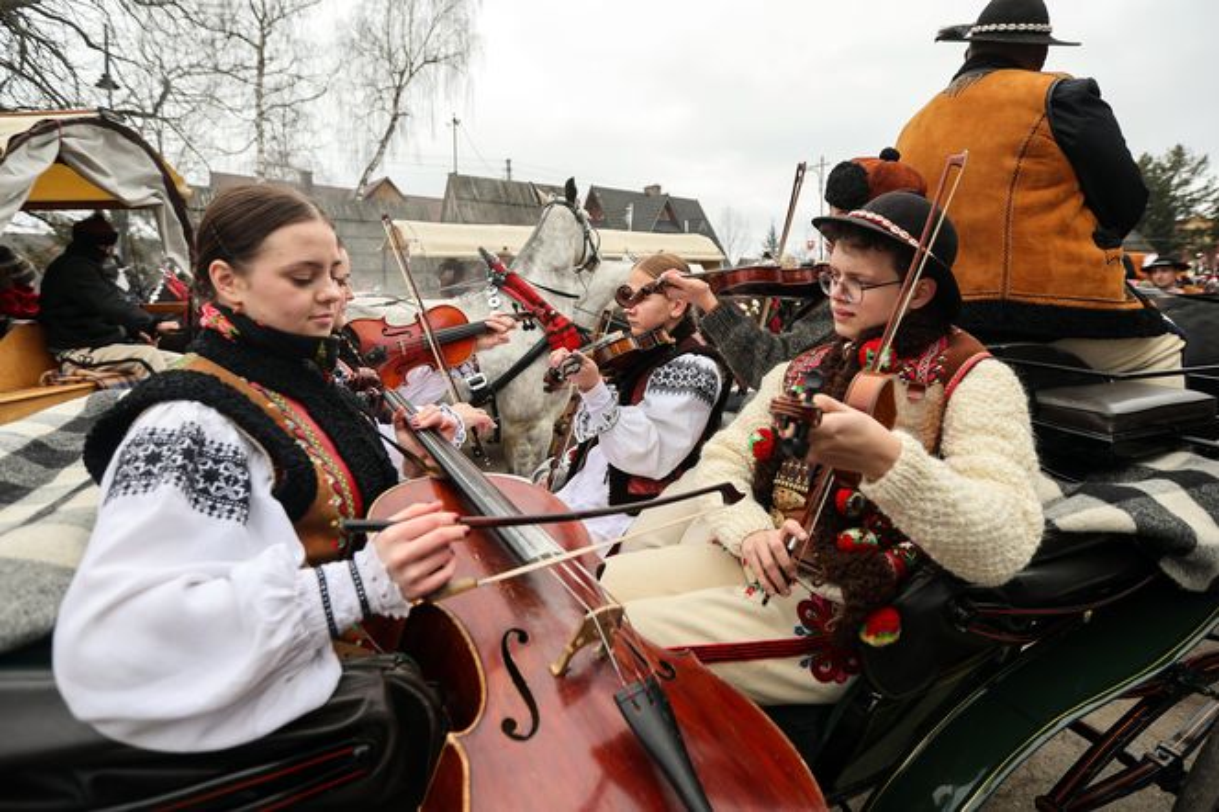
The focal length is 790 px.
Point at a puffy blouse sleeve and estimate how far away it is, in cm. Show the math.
Location: (201, 594)
Edge pixels: (190, 403), (204, 748)
Size in the image = √((204 − 190)² + (748 − 403)²) = 345 px
Actual size ≈ 36.6 cm
Depth = focal length × actual size ÷ size in the image = 790 × 36.6 ÷ 345 = 83.8 cm
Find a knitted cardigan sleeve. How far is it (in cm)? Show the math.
Location: (970, 482)
Edge pixels: (955, 574), (990, 360)
Size in the image = √((990 − 955)² + (574 − 360)²) = 217 px
Actual size ≈ 28.7 cm
Depth = focal length × actual size ÷ size in the image = 790 × 28.7 ÷ 217 = 104.5 cm
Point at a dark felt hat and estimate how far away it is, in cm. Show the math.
Location: (905, 232)
Edge pixels: (863, 206), (959, 287)
Size in the image = √((959 − 863)² + (287 − 206)²) = 126 px
Actual size ≈ 19.7 cm
Depth = focal length × actual size ÷ size in the image = 790 × 19.7 ÷ 126 = 123.5 cm
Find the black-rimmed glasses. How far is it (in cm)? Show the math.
Location: (849, 285)
Edge pixels: (817, 281), (900, 283)
Size in the image = √((900 − 817)² + (283 − 281)²) = 83 px
Actual size ≈ 13.2 cm
Depth = focal length × actual size ÷ size in the image = 790 × 13.2 ÷ 83 = 125.6 cm
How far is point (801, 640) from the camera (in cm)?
118.3
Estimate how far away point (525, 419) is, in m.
3.147
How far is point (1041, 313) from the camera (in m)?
1.621
